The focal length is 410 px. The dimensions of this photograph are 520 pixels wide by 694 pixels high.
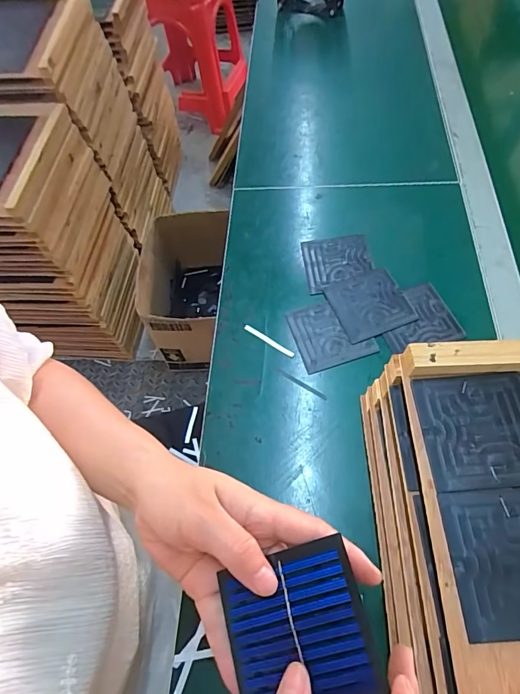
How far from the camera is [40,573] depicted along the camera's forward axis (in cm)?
24.1

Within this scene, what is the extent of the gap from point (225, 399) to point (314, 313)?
0.447 feet

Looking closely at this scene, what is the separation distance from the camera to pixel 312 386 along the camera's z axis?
0.411 m

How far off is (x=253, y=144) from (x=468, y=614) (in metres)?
0.599

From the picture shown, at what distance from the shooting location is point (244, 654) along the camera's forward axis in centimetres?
22.4

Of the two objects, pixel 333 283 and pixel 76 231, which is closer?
pixel 333 283

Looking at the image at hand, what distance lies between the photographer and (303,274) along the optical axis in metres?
0.480

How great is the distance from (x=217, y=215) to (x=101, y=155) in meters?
0.315

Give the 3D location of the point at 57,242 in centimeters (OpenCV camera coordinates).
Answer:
(-41.8, -21.6, 87.3)

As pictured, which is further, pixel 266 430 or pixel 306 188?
pixel 306 188

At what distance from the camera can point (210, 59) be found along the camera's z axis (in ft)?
5.235

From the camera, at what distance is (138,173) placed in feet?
4.070

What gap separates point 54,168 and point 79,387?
684 mm

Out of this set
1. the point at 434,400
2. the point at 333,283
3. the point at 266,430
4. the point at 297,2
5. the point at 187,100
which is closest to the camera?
the point at 434,400

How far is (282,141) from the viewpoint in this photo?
0.595m

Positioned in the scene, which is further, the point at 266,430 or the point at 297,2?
the point at 297,2

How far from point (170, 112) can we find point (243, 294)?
121.5cm

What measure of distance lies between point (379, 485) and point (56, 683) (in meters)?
0.243

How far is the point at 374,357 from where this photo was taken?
1.375 feet

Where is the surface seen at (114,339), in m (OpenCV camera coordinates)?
(-0.400, -0.018, 1.152)

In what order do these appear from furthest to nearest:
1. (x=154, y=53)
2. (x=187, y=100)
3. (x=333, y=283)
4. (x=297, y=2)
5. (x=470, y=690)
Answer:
(x=187, y=100), (x=154, y=53), (x=297, y=2), (x=333, y=283), (x=470, y=690)

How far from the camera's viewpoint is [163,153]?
143.7 cm

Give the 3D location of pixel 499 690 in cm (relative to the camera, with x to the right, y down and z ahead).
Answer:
(12.9, 18.4, 20.8)
